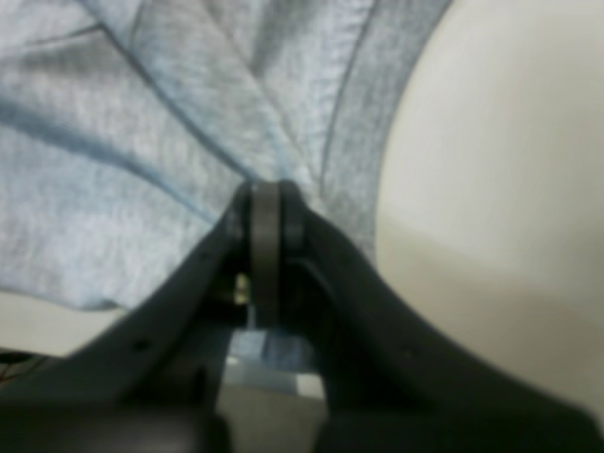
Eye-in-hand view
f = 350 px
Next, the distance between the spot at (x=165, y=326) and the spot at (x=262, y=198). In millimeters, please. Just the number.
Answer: 47
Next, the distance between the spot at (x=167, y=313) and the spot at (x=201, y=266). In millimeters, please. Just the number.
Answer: 17
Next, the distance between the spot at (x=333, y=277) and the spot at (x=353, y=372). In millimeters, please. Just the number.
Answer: 20
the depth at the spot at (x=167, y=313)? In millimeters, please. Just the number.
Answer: 64
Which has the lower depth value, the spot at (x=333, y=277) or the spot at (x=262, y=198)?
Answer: spot at (x=333, y=277)
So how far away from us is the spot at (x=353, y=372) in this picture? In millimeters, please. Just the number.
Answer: 69
